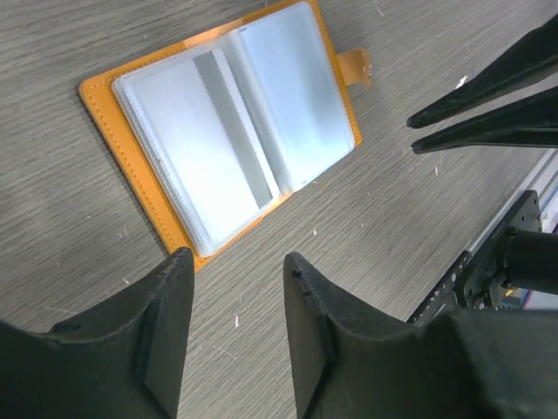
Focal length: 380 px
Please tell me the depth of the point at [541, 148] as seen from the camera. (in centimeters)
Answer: 52.0 cm
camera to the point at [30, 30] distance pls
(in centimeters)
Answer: 14.2 cm
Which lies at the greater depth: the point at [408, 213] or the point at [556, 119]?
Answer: the point at [408, 213]
